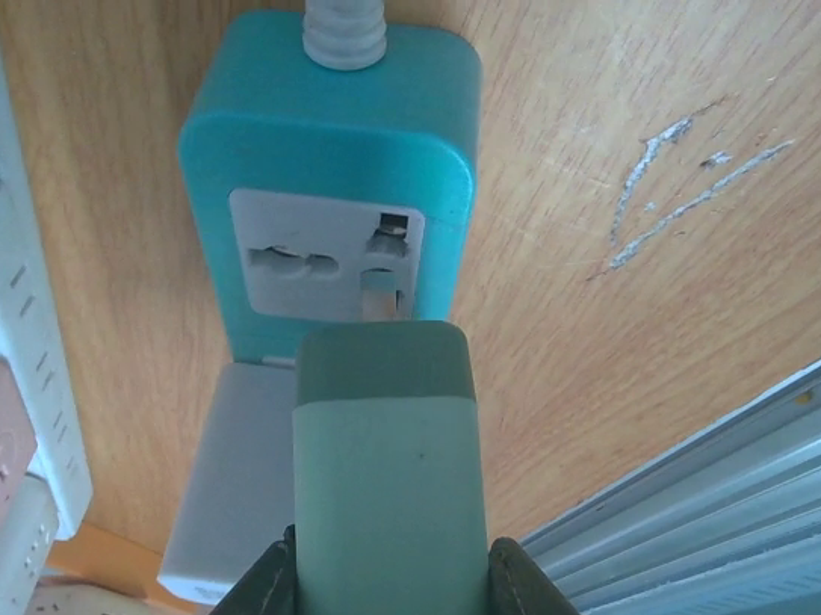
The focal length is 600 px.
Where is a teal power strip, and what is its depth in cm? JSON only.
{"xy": [381, 135], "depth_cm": 8.7}
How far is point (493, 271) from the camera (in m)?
0.152
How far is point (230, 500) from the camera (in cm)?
12.5
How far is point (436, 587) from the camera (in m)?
0.084
